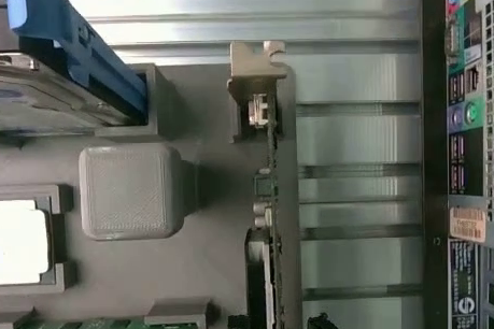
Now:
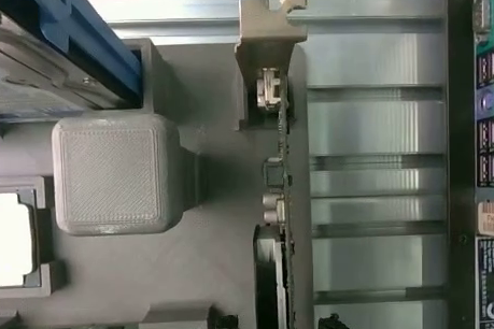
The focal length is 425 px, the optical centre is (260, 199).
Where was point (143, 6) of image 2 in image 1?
[147, 30]
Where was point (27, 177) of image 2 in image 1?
[43, 186]
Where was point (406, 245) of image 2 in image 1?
[386, 246]
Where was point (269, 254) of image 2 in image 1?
[259, 255]
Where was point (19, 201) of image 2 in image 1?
[36, 207]
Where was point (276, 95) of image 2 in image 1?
[264, 117]
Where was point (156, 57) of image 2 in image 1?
[159, 78]
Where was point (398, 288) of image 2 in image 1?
[380, 286]
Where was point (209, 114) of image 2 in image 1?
[207, 128]
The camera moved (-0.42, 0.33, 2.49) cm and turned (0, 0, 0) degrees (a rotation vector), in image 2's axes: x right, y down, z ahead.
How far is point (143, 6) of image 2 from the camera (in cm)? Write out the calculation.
In image 1: (147, 30)
Lens distortion: small
Corrected for the turn = (147, 30) rotated by (0, 0, 0) degrees = (147, 30)
Disparity in y = 30 − 6 = 24 px
Pixels from centre = 30 − 199 = -169 px
Depth = (focal length × move down − pixels from centre × move ahead) / disparity = (425 × 0.33 − (-169) × 2.49) / 24 = (140.25 − (-420.81)) / 24 = 561.06 / 24 = 23.4 cm
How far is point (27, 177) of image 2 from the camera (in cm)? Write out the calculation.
In image 1: (43, 186)
Lens distortion: small
Corrected for the turn = (43, 186) rotated by (0, 0, 0) degrees = (43, 186)
Disparity in x = 43 − 27 = 16 px
Pixels from centre = 43 − 260 = -217 px
Depth = (focal length × move right − pixels from centre × move ahead) / disparity = (425 × (-0.42) − (-217) × 2.49) / 16 = (-178.5 − (-540.33)) / 16 = 361.83 / 16 = 22.6 cm
